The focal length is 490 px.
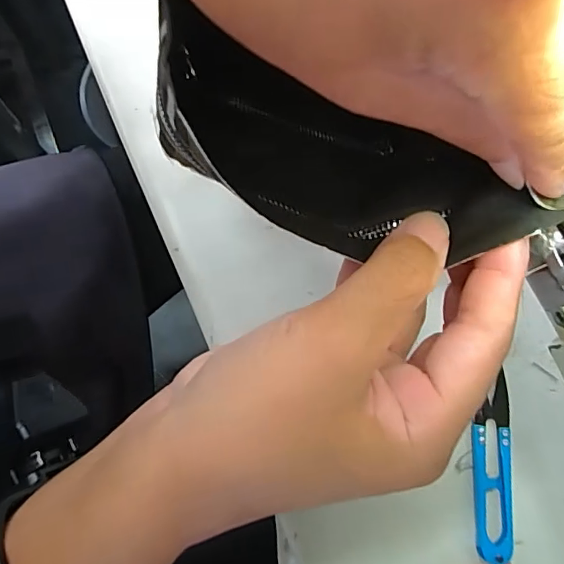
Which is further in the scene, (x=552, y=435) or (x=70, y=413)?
(x=552, y=435)

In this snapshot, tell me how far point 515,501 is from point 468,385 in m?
0.164

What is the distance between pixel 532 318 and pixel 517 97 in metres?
0.225

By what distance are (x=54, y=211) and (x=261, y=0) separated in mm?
368

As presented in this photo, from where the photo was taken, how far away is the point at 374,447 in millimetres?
147

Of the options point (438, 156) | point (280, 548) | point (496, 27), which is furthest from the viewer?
point (280, 548)

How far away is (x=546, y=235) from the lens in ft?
0.554

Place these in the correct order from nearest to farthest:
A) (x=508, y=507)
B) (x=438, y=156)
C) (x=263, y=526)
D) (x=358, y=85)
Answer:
1. (x=358, y=85)
2. (x=438, y=156)
3. (x=508, y=507)
4. (x=263, y=526)

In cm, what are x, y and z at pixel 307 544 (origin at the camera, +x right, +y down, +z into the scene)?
(1.4, 13.9, 26.1)

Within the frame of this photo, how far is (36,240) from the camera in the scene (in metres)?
0.410

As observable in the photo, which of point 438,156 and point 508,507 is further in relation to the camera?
point 508,507

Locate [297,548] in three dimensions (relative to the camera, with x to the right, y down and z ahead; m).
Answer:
(0.009, 0.140, 0.261)

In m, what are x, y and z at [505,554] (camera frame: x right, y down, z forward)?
(0.117, 0.142, 0.253)

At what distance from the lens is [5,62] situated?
1.099 m

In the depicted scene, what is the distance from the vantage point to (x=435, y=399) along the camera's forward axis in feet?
0.508

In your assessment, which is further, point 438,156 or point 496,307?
point 438,156

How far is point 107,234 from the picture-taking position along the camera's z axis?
424 millimetres

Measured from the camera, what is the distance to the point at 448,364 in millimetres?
159

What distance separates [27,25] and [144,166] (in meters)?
0.998

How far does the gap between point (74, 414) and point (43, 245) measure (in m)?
0.226

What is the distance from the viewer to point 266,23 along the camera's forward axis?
10.8cm

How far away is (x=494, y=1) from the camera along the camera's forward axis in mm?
81

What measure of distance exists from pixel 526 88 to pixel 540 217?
0.075 metres
